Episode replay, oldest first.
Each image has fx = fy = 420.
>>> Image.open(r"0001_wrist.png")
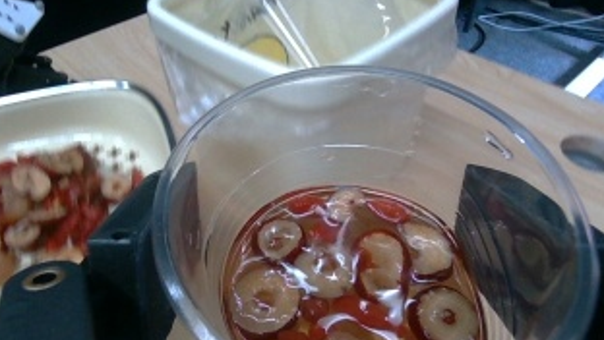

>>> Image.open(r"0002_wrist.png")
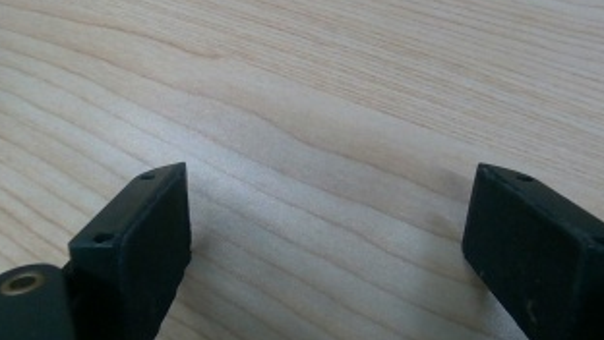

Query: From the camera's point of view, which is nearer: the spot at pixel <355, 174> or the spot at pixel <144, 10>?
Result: The spot at pixel <355, 174>
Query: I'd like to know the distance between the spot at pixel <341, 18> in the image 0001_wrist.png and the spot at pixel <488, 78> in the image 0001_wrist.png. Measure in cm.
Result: ~20.8 cm
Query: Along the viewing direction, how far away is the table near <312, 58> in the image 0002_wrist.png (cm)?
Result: ~14.0 cm
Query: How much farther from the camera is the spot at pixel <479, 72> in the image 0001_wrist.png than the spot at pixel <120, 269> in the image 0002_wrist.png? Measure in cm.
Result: 41.5 cm
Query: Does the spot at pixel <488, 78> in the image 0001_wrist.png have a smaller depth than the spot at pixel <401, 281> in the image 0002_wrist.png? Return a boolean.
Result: False
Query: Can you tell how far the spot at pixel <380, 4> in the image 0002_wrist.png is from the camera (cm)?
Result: ~15.3 cm
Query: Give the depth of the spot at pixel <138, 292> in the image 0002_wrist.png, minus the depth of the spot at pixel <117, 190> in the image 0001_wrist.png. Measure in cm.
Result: -13.5 cm
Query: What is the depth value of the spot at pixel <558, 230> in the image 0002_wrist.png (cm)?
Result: ~6.8 cm
